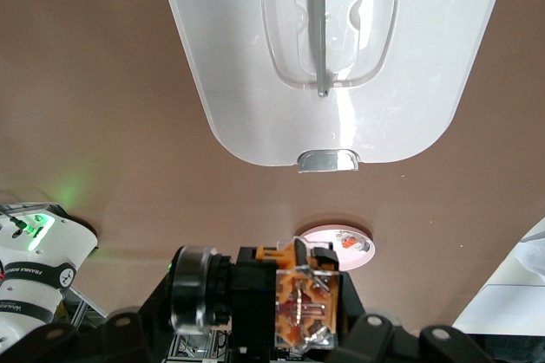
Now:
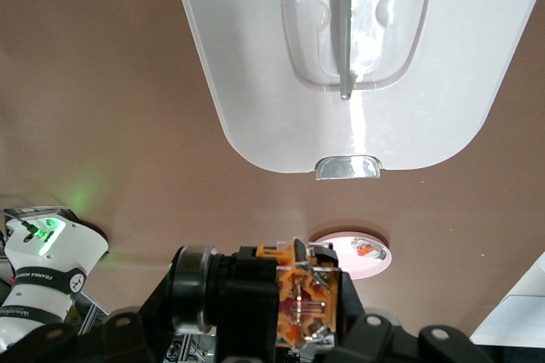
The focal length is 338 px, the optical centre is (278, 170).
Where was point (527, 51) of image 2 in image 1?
[496, 52]
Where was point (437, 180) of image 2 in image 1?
[417, 174]
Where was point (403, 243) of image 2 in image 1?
[386, 235]
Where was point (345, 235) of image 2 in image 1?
[330, 228]
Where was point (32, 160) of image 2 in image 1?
[21, 156]
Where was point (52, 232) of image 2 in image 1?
[41, 228]
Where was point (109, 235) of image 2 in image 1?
[99, 230]
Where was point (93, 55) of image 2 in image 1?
[82, 52]
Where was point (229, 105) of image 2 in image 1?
[215, 101]
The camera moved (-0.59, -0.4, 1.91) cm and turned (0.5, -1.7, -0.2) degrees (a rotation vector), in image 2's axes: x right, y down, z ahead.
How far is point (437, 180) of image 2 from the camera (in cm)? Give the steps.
In image 1: (417, 174)
Lens distortion: small
Corrected for the turn = (417, 174) rotated by (-0.5, 1.7, 0.2) degrees = (429, 178)
Disparity in x = 429 - 437 = -8 px, too small to triangulate
Estimated depth ≈ 55.7 cm
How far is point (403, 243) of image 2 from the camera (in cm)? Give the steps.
In image 1: (386, 235)
Lens distortion: small
Corrected for the turn = (386, 235) rotated by (-0.5, 1.7, 0.2) degrees = (397, 239)
Disparity in x = 397 - 403 = -6 px, too small to triangulate
Estimated depth ≈ 70.1 cm
